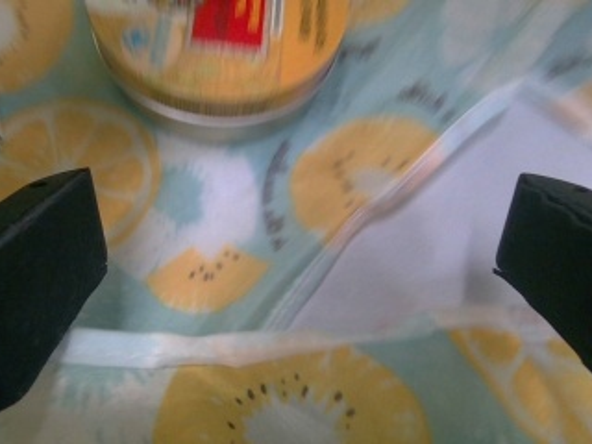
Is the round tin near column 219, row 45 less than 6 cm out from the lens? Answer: No.
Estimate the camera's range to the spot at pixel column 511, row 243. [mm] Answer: 89 mm or so.
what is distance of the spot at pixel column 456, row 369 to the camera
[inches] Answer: About 4.4 in from the camera.
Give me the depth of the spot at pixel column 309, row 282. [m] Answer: Estimated at 0.105 m.
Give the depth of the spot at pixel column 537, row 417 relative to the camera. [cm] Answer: Somewhere near 11.2 cm.
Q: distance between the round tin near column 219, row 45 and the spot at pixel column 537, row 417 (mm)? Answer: Somewhere around 130 mm.
